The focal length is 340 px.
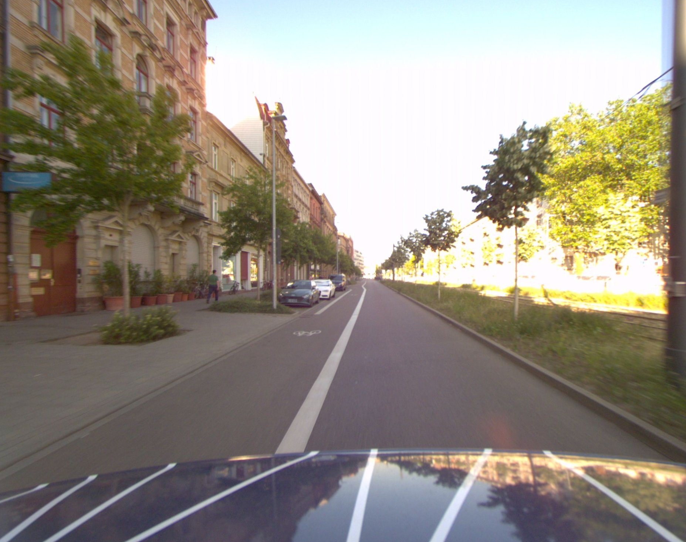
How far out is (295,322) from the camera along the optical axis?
13.5 metres

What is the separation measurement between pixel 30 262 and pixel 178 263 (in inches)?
312

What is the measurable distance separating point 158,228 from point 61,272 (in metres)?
5.57

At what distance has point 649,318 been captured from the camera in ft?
38.9

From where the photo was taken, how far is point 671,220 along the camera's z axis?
3442 millimetres

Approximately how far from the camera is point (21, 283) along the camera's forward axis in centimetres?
1160

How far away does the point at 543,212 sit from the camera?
153 ft

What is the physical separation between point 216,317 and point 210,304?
5.16 metres

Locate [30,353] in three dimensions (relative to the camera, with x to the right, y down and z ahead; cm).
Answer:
(-642, 174, 763)

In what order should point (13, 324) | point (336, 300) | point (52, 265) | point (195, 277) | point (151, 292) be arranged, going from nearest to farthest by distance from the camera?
point (13, 324) < point (52, 265) < point (151, 292) < point (195, 277) < point (336, 300)

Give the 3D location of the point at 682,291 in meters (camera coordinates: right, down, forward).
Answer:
(3.71, 0.22, 3.32)

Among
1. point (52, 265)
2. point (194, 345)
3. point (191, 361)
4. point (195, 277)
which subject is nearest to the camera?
point (191, 361)

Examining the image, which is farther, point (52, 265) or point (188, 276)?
point (188, 276)

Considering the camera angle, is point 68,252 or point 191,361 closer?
point 191,361

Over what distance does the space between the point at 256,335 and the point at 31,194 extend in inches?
302

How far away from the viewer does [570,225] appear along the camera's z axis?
127ft

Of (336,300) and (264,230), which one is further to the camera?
(336,300)

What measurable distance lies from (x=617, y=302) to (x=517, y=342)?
11.5 m

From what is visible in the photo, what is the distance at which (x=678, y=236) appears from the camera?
3357mm

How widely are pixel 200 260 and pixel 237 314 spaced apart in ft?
32.4

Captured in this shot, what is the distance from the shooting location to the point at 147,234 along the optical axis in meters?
17.9

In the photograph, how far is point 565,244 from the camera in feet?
126

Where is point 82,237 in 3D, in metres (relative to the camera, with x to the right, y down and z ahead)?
(-9.77, -1.23, 13.89)
